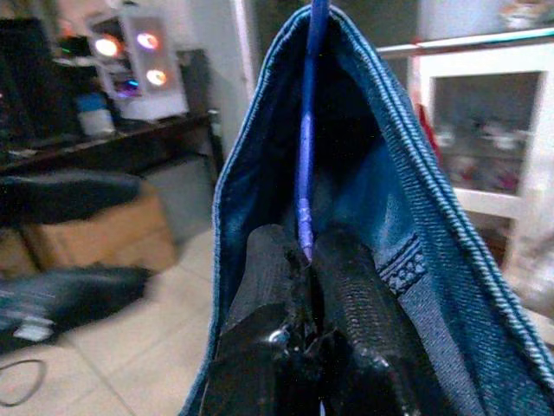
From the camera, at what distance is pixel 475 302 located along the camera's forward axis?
0.069 meters

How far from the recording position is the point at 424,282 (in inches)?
3.74

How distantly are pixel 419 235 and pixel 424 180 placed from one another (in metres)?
0.016

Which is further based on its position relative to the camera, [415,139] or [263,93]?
[263,93]

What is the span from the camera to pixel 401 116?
8.1cm

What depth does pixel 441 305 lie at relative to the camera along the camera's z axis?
0.081 meters

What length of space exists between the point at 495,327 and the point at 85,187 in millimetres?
187

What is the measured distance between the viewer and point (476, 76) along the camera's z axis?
841 millimetres

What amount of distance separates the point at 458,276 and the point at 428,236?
0.011 m

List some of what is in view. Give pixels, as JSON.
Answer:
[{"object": "thin purple hanger", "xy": [305, 173]}]

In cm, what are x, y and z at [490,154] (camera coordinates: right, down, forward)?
(58.4, -13.2, 94.2)

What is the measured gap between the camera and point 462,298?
0.237 ft

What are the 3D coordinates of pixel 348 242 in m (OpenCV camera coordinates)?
(0.016, 0.009, 0.079)

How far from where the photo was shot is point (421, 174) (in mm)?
75

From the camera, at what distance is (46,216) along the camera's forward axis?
0.596 feet

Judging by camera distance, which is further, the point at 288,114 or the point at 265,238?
the point at 288,114
